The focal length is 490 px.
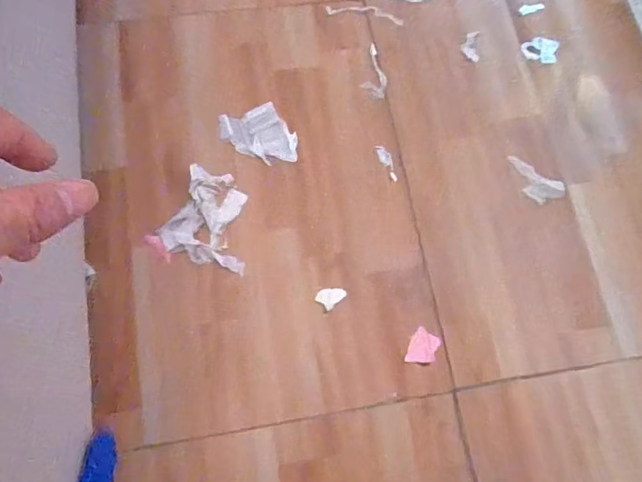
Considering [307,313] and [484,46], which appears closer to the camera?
[307,313]

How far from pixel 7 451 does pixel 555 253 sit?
641 millimetres

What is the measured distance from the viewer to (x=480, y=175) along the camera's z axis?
2.232 feet

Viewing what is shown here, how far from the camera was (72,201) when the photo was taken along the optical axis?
7.48 inches

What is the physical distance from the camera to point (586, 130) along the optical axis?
70.0cm

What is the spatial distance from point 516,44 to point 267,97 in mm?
390

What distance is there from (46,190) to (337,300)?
467 millimetres

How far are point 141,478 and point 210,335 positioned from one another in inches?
6.75

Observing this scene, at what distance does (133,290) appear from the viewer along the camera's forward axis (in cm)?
61.0

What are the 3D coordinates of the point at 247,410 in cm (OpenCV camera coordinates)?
(-8.8, 20.3, 58.6)

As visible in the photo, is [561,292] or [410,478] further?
[561,292]

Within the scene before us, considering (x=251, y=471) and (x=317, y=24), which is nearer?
(x=251, y=471)

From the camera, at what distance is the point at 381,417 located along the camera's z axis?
1.914 ft

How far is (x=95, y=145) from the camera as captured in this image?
0.663m

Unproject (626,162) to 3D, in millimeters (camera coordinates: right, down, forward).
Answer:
(423, -108, 675)

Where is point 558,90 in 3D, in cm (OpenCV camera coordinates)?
(35.3, -22.3, 72.6)

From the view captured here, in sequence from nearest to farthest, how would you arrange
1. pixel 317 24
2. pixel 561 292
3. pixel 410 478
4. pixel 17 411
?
pixel 17 411 < pixel 410 478 < pixel 561 292 < pixel 317 24

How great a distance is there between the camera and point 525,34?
75.0cm

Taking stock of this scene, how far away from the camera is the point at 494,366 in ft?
1.984

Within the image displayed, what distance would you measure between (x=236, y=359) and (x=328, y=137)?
325mm

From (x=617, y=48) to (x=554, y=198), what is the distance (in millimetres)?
282

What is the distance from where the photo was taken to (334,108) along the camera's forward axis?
0.703 meters

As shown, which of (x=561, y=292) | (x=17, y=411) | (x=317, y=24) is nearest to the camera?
(x=17, y=411)
